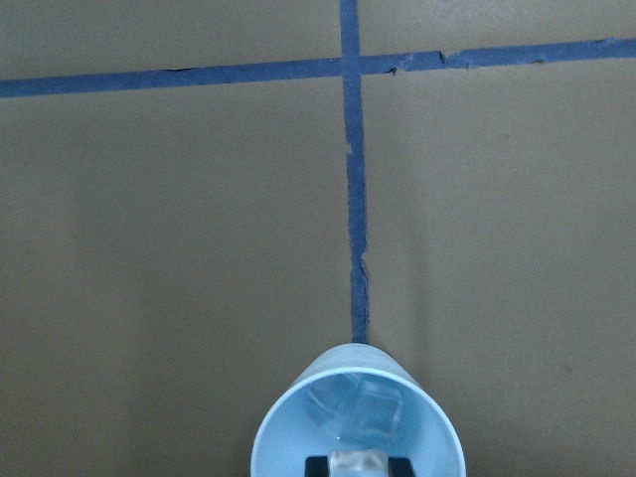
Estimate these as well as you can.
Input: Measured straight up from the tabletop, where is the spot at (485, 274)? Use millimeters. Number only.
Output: 0
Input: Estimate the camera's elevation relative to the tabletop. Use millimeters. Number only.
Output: 247
